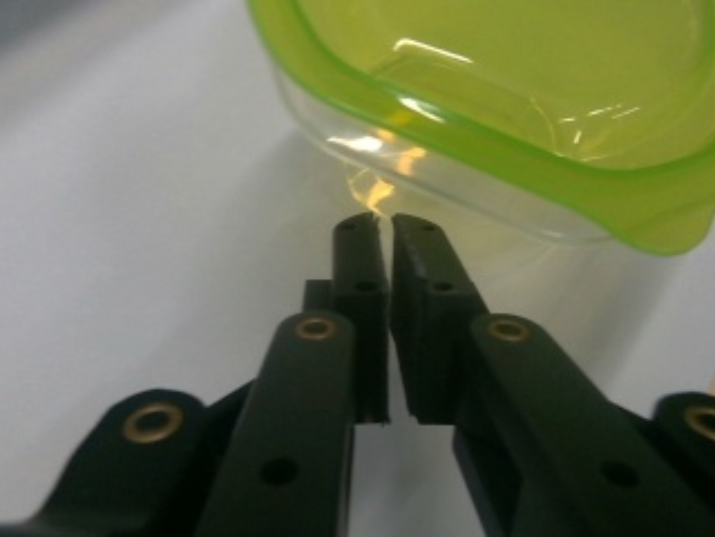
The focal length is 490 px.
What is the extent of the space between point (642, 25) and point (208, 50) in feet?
0.50

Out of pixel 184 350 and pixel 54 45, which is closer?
pixel 184 350

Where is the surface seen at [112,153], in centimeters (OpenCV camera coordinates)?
(-6.8, -3.2, 13.4)

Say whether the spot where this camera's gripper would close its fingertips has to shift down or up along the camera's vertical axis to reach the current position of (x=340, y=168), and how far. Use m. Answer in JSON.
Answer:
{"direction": "up", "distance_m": 0.029}

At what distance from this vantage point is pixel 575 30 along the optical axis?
168 millimetres

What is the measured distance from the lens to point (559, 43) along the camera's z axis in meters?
0.17

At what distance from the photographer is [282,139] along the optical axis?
0.14m

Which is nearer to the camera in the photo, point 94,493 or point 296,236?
point 94,493

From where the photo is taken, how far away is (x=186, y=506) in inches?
2.11

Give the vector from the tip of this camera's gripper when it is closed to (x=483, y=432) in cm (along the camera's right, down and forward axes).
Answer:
(1.1, 2.3, -3.7)

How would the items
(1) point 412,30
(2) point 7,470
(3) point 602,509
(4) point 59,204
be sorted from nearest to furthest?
(3) point 602,509, (2) point 7,470, (4) point 59,204, (1) point 412,30

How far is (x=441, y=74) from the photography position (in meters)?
0.15

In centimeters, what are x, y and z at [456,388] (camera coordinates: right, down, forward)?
(1.7, 2.1, 8.4)

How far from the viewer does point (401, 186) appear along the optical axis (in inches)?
5.17

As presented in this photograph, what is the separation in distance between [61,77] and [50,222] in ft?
0.16

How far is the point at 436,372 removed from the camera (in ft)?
0.28

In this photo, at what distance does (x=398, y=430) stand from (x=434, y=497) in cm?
1.7

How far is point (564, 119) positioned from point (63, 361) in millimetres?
158

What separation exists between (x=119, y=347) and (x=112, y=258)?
0.02 m

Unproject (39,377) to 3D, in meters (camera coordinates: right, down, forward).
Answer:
(-0.073, 0.025, 0.110)

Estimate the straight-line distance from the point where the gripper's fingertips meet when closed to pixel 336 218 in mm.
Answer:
29

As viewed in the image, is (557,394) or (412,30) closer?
(557,394)

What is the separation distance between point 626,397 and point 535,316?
3.0cm

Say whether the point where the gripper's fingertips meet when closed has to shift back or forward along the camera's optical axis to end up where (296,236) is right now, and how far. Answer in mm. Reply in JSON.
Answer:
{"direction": "forward", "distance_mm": 19}

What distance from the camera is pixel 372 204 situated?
0.13 metres

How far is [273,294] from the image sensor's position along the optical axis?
0.12 meters

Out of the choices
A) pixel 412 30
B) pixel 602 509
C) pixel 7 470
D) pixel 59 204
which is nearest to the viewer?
pixel 602 509
